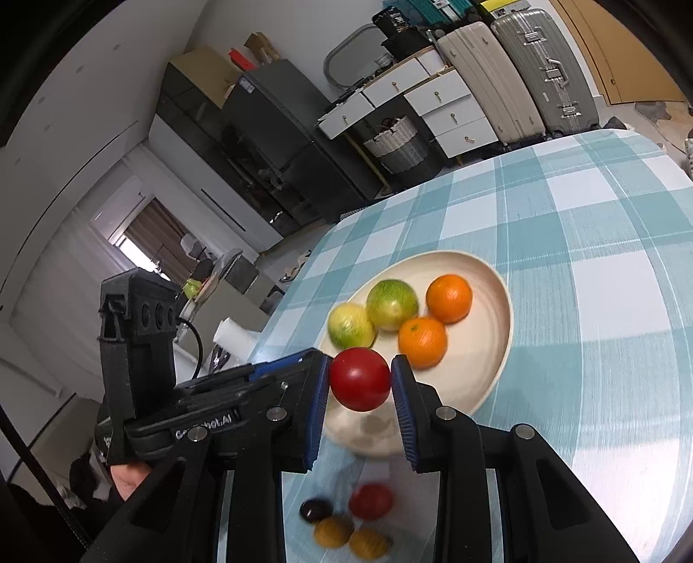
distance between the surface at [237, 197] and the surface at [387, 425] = 9.5 feet
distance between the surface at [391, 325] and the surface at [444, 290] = 0.2 feet
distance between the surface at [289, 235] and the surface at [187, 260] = 8.1 feet
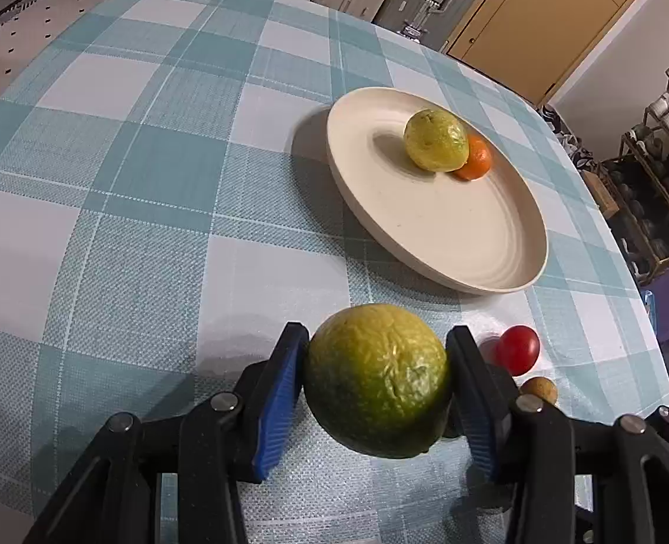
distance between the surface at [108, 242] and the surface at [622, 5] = 9.1 feet
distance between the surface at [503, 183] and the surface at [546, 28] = 7.2 feet
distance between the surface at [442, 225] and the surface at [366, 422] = 0.6 feet
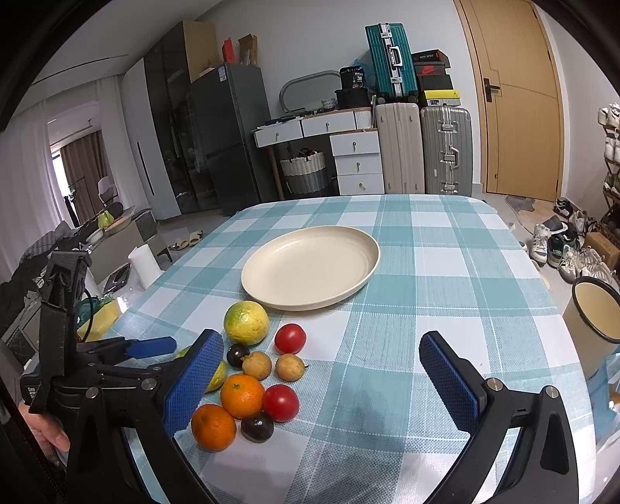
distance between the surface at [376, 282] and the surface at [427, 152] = 4.7 feet
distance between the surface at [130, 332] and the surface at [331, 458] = 1.2 feet
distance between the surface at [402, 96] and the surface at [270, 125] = 3.2 feet
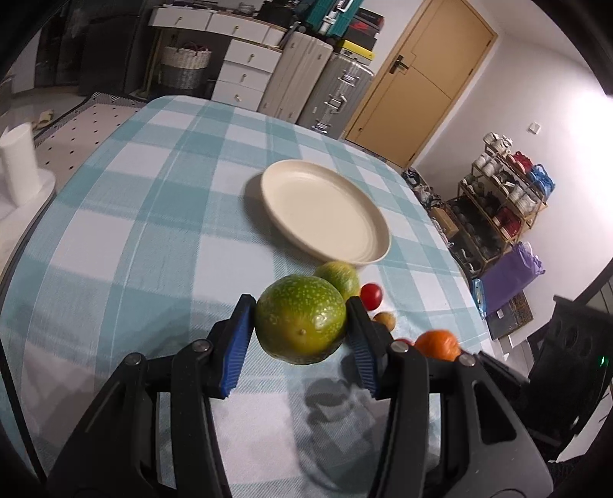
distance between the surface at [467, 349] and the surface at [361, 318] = 1.1 feet
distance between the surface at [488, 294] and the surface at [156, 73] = 9.2 feet
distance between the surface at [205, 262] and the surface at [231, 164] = 0.6 feet
